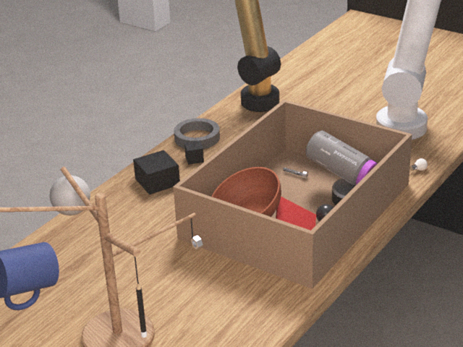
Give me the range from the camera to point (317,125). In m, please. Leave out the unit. 2.10
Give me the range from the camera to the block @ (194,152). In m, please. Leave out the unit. 2.14
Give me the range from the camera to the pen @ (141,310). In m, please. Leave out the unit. 1.55
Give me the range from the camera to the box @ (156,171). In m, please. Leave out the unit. 2.03
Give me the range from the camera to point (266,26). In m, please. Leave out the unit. 4.34
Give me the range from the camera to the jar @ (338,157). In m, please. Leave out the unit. 1.95
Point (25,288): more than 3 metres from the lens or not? No
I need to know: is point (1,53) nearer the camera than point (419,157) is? No
